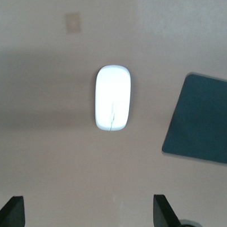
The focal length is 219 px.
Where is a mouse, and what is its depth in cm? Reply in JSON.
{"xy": [113, 97], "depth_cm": 37.2}
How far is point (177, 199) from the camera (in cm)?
47.2
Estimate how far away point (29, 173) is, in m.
0.439
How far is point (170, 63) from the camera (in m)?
0.371
